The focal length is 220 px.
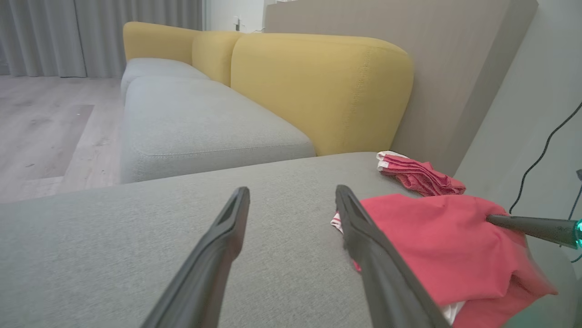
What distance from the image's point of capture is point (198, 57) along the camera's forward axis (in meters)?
2.138

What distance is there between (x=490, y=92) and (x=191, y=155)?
3.141ft

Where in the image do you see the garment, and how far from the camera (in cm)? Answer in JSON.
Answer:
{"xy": [437, 241], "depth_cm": 25.8}

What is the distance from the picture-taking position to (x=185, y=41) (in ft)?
7.663

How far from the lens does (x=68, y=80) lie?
2406 millimetres

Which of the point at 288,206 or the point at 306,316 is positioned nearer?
the point at 306,316

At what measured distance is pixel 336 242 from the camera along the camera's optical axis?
0.282m

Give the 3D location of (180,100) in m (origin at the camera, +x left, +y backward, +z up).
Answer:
(0.432, -0.866, 0.288)

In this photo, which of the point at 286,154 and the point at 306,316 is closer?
the point at 306,316

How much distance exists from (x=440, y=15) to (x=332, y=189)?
2.533ft

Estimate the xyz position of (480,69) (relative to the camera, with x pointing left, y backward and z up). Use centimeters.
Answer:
(-57.8, -64.7, 31.8)

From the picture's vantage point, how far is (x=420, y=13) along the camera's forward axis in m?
0.768

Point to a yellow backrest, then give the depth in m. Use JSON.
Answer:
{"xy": [318, 87], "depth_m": 0.805}

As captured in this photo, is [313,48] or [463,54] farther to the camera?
[313,48]

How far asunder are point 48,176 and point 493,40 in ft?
5.590

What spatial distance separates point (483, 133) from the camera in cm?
77.9

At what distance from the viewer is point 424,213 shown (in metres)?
0.284

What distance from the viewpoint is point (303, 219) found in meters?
0.309

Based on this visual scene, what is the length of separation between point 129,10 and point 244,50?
2542 mm
